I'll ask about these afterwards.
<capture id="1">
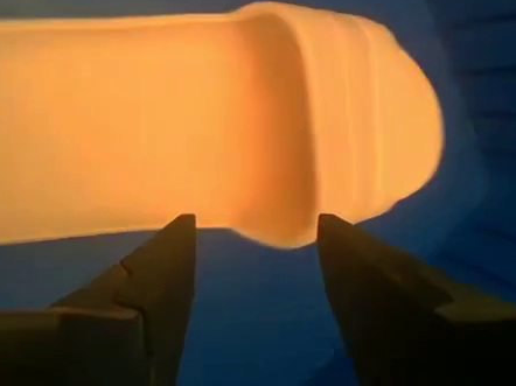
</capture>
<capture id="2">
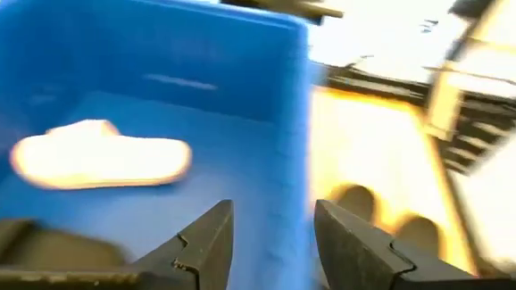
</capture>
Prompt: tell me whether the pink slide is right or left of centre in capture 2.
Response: left

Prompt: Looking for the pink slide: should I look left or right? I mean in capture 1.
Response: left

